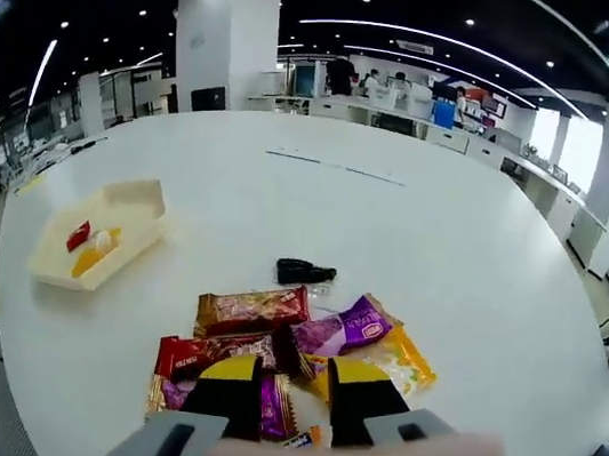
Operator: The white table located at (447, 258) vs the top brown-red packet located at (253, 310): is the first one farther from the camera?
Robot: Yes
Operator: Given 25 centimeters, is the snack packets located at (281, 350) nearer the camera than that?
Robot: Yes
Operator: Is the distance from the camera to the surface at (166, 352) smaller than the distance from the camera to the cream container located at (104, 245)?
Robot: Yes
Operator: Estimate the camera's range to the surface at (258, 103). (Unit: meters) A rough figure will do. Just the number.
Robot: 2.98
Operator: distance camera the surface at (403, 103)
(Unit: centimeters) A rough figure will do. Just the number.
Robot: 208
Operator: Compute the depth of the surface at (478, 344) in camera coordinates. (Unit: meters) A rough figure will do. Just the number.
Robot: 0.15
